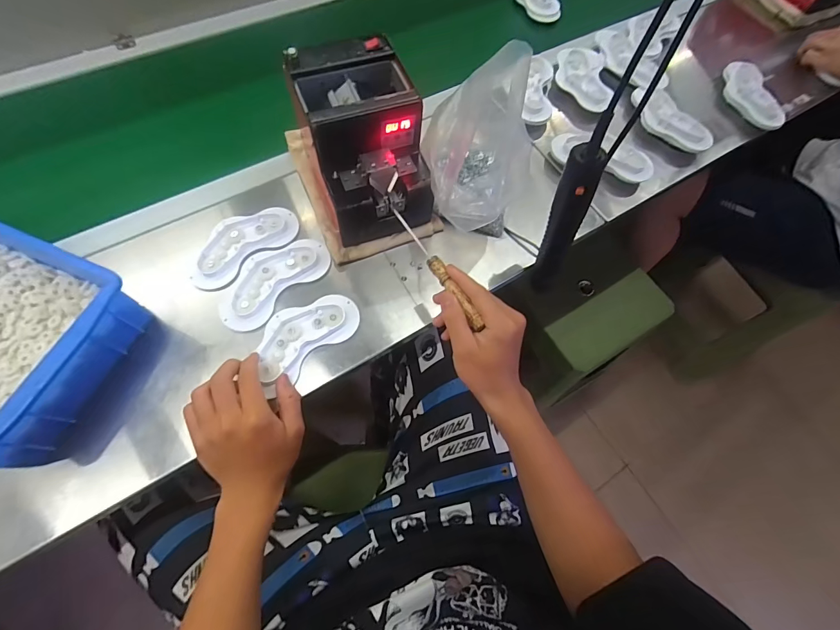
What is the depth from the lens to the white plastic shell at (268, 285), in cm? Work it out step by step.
Edge pixels: (221, 320), (319, 241)
Actual size across the line of sight ≈ 15.7 cm
Apparent size = sqrt((319 - 221)^2 + (320 - 241)^2) = 126 px
Focal length ≈ 380 px
Distance from the camera = focal length * actual size / apparent size = 380 * 15.7 / 126 = 47.3 cm
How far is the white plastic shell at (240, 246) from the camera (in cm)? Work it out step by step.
Edge pixels: (192, 282), (293, 212)
Actual size across the line of sight ≈ 15.9 cm
Apparent size = sqrt((293 - 192)^2 + (282 - 212)^2) = 123 px
Distance from the camera = focal length * actual size / apparent size = 380 * 15.9 / 123 = 49.1 cm
